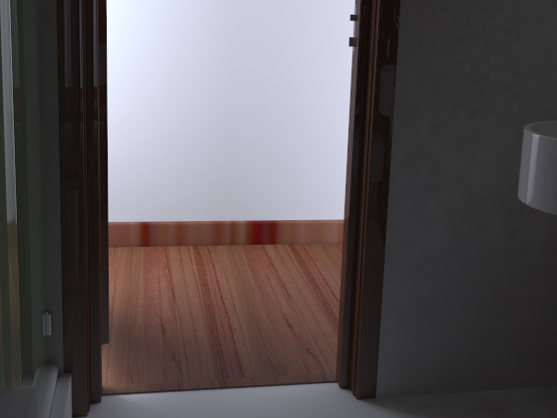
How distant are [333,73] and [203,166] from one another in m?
0.72

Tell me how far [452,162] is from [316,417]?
80 cm

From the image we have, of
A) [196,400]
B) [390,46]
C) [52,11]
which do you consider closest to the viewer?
[52,11]

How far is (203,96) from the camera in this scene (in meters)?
3.84

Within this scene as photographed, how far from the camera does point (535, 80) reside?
7.80ft

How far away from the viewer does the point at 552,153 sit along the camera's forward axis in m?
1.85

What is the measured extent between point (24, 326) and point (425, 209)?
1.11 meters

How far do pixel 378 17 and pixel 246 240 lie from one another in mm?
1896

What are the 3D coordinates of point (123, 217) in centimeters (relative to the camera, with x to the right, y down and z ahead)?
(-68, 4, 392)

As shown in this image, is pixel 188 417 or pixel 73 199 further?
pixel 188 417

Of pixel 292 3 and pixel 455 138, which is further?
pixel 292 3

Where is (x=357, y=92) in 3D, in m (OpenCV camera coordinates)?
(0.22, -0.32, 2.39)

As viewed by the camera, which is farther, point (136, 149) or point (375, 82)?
point (136, 149)

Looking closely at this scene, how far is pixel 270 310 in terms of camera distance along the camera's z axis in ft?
10.5

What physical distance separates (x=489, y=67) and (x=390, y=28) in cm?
31

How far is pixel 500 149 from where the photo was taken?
7.92 ft

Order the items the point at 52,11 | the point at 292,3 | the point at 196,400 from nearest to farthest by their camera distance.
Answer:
the point at 52,11 < the point at 196,400 < the point at 292,3

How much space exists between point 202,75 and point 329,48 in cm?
58

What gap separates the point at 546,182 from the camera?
6.15 feet

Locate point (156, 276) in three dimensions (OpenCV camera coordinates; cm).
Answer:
(-49, 27, 355)

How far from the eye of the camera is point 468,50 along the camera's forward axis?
91.6 inches

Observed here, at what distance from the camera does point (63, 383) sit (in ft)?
7.63

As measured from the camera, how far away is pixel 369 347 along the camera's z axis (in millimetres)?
2502
